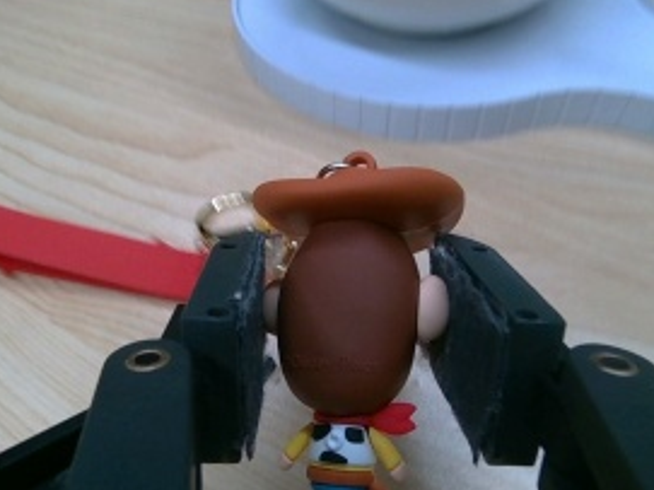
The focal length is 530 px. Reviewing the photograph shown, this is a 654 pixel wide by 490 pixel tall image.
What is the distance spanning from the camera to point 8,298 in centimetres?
15.6

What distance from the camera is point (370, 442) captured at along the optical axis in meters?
0.075

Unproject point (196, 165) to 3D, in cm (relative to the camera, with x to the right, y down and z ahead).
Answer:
(-4.7, -2.9, 18.7)

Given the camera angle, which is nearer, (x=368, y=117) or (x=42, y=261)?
(x=42, y=261)

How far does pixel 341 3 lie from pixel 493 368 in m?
0.153

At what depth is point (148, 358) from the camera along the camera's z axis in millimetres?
69

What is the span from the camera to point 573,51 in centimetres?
19.4

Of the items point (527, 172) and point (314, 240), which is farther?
point (527, 172)

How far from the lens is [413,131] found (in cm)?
18.5

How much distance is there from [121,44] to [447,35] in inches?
5.67

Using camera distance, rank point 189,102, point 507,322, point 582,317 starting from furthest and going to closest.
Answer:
point 189,102, point 582,317, point 507,322

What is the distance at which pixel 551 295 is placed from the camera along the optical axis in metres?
0.148

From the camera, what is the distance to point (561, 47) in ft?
0.642

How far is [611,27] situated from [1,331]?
0.772 ft

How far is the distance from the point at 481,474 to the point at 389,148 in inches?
4.34

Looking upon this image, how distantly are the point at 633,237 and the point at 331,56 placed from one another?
0.120 meters

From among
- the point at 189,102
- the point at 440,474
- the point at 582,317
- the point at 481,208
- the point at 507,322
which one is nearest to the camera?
the point at 507,322

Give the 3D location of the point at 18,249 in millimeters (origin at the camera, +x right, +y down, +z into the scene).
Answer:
(-94, 1, 155)

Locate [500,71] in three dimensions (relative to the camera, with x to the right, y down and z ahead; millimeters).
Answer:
(61, -61, 189)

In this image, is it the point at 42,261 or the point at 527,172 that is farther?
the point at 527,172

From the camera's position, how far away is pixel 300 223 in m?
0.086

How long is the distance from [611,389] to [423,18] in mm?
149

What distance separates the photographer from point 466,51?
0.646ft
